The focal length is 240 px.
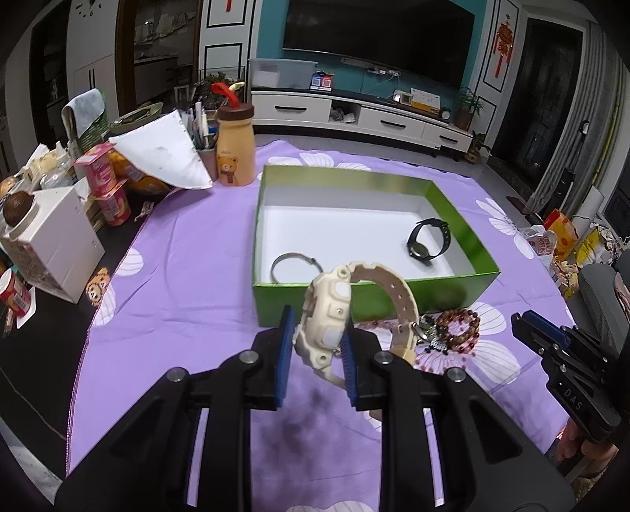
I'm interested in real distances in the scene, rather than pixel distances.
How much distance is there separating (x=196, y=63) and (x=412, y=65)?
6.055 feet

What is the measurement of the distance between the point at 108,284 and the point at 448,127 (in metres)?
2.42

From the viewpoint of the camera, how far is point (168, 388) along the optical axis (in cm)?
5.7

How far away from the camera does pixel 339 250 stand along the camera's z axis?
320 mm

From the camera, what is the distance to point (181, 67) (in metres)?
2.39

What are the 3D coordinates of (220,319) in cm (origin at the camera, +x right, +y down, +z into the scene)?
(-9.7, 7.2, 22.8)

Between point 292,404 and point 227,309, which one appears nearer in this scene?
point 292,404

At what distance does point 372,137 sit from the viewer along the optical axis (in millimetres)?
1840

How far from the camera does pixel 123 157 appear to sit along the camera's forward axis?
0.816 feet

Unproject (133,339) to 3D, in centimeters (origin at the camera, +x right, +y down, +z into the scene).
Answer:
(-19.1, 9.4, 18.8)

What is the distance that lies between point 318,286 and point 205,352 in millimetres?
167

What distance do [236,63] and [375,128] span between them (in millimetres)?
1280

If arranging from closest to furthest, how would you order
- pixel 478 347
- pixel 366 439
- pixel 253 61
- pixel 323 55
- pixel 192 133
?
pixel 366 439
pixel 478 347
pixel 192 133
pixel 253 61
pixel 323 55

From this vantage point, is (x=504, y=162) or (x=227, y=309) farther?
(x=504, y=162)

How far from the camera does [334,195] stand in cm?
36.6

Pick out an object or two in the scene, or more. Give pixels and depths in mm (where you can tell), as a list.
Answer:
- white box (55, 240)
- silver bangle (293, 265)
- cream watch (335, 311): 92 mm
- pen cup (206, 153): 363 mm
- green box (373, 293): 205 mm
- black watch (427, 242): 357 mm

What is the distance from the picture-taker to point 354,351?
0.273ft

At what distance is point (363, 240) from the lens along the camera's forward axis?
341mm
